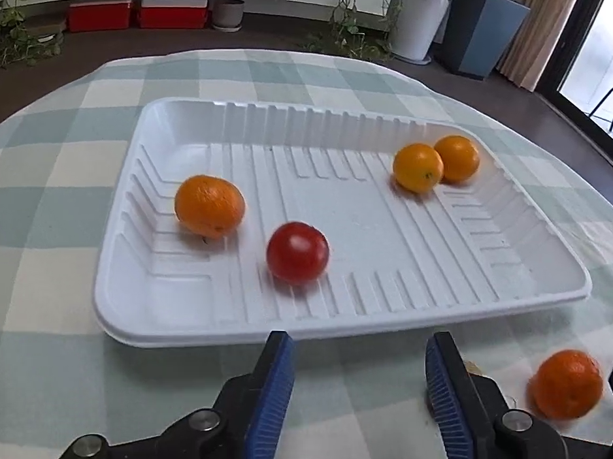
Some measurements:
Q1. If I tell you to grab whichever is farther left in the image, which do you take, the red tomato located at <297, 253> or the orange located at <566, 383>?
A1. the red tomato

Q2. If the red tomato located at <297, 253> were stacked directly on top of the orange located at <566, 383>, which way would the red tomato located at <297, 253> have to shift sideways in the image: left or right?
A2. right

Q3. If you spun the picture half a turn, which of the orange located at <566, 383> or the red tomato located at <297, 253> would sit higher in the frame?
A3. the orange

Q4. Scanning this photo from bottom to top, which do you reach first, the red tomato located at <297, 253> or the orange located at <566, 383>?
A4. the orange

